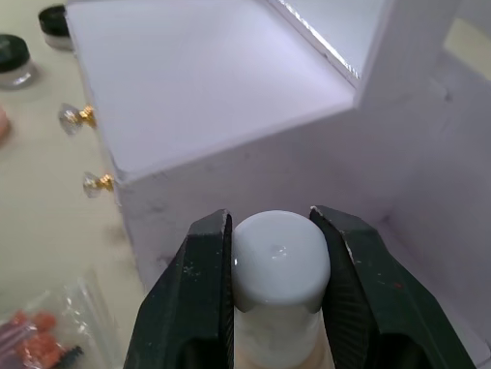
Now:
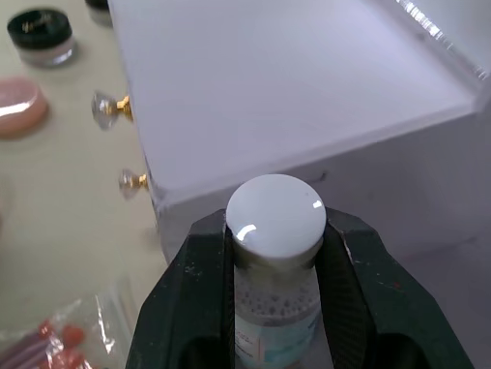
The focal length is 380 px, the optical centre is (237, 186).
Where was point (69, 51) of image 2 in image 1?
[27, 74]
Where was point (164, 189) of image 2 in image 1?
[126, 171]
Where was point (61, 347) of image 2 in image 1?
[35, 331]
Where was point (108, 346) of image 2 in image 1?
[79, 328]
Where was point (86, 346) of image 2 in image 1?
[58, 329]
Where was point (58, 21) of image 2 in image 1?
[16, 46]
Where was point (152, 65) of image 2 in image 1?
[110, 79]
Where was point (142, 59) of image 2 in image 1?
[102, 74]
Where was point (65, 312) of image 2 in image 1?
[36, 302]
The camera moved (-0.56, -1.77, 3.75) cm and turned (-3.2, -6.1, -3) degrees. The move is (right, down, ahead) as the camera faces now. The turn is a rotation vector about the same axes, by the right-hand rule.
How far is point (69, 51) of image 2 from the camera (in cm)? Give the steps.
In image 1: (27, 74)
Lens distortion: small
With the camera's turn undone = (27, 74) rotated by (3.2, 6.1, 3) degrees = (80, 47)
Parallax in x = 80 − 69 = 11 px
Pixels from centre = 80 − 237 = -157 px
Depth = (focal length × move right − pixels from centre × move ahead) ÷ parallax = (380 × (-0.56) − (-157) × 3.75) ÷ 11 = (-212.8 − (-588.75)) ÷ 11 = 375.95 ÷ 11 = 34.2 cm
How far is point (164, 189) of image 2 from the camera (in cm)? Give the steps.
In image 1: (126, 171)
Lens distortion: small
With the camera's turn undone = (126, 171) rotated by (3.2, 6.1, 3) degrees = (170, 146)
Parallax in y = 146 − 189 = -43 px
Pixels from centre = 146 − 186 = -40 px
Depth = (focal length × move down − pixels from centre × move ahead) ÷ parallax = (380 × (-1.77) − (-40) × 3.75) ÷ (-43) = (-672.6 − (-150)) ÷ (-43) = -522.6 ÷ (-43) = 12.2 cm
